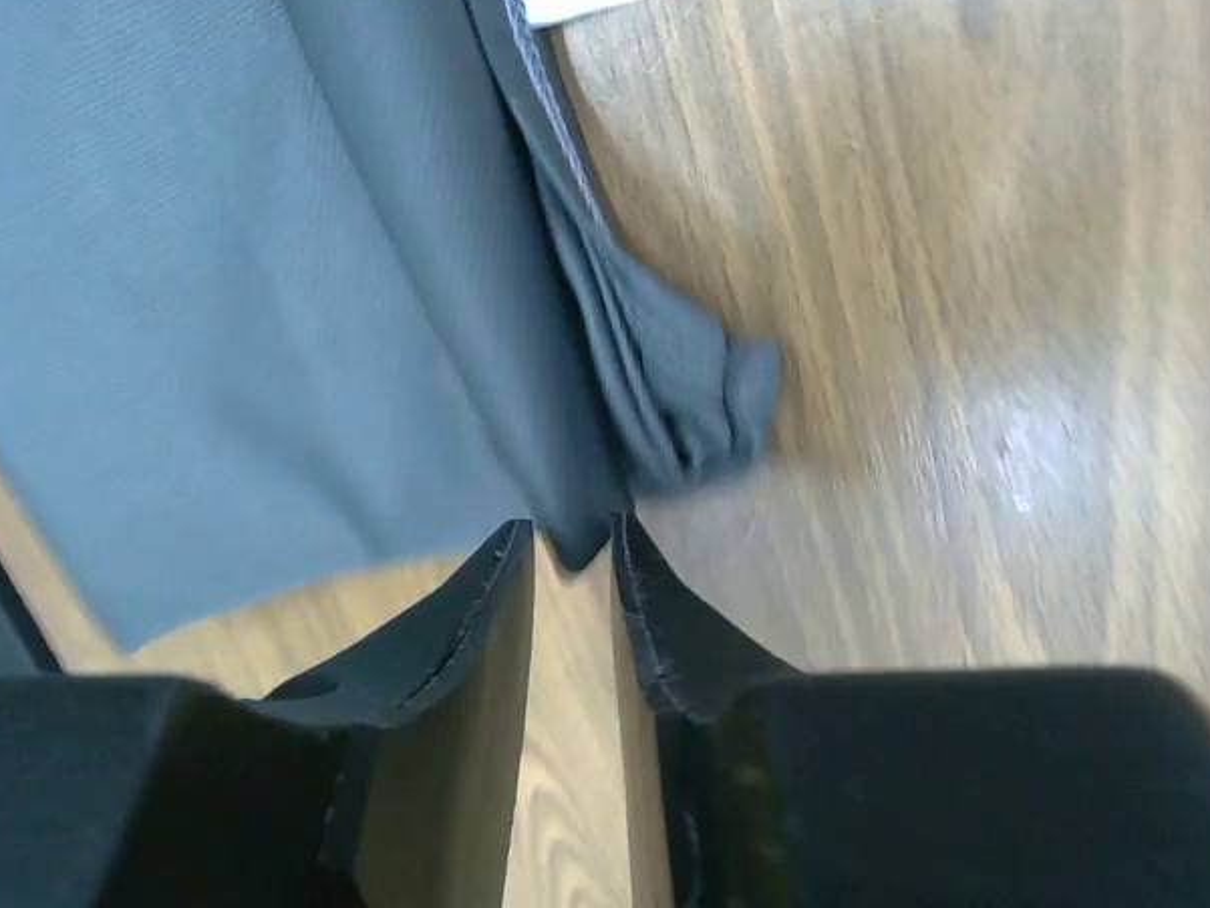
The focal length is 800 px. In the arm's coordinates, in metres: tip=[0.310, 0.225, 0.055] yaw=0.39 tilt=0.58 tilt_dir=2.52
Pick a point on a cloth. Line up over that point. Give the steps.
Cloth: pixel (576, 536)
Where the gripper would land: (586, 511)
Offset right in the picture ≈ -0.002 m
Offset up in the picture ≈ -0.006 m
Picture right, in the arm's axes = (cos(yaw), sin(yaw)) = (cos(0.39), sin(0.39)) = (0.925, 0.380)
Picture up, in the arm's axes = (-sin(yaw), cos(yaw)) = (-0.380, 0.925)
Move = offset right × picture right + offset up × picture up = -0.002 × (0.925, 0.380) + (-0.006) × (-0.380, 0.925) = (0.000, -0.006) m
Target = tip + move = (0.310, 0.225) + (0.000, -0.006) = (0.310, 0.219) m
Length of the move = √(0.000² + (-0.006)²) = 0.006 m
Already lined up (within 0.02 m)? 0.006 < 0.02, so yes
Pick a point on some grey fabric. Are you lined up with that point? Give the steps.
Grey fabric: pixel (250, 284)
Where the gripper would land: (586, 511)
Offset right in the picture ≈ -0.083 m
Offset up in the picture ≈ 0.038 m
Picture right, in the arm's axes = (cos(yaw), sin(yaw)) = (cos(0.39), sin(0.39)) = (0.925, 0.380)
Picture up, in the arm's axes = (-sin(yaw), cos(yaw)) = (-0.380, 0.925)
Move = offset right × picture right + offset up × picture up = -0.083 × (0.925, 0.380) + 0.038 × (-0.380, 0.925) = (-0.091, 0.004) m
Target = tip + move = (0.310, 0.225) + (-0.091, 0.004) = (0.219, 0.229) m
Length of the move = √((-0.091)² + 0.004²) = 0.091 m
Lined up (within 0.02 m)? 0.091 ≥ 0.02, so no
